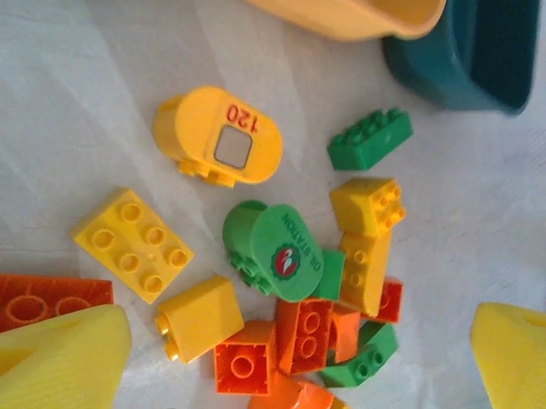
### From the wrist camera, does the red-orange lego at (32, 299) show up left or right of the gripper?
left

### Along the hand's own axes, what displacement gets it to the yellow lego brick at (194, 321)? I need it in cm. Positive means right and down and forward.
(-5.5, 7.9, 7.6)

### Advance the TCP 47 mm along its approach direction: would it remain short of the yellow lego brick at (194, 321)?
yes

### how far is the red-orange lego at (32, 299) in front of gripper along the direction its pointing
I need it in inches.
1.7

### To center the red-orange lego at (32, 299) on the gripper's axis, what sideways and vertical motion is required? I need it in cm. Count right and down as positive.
(-10.7, 3.4)

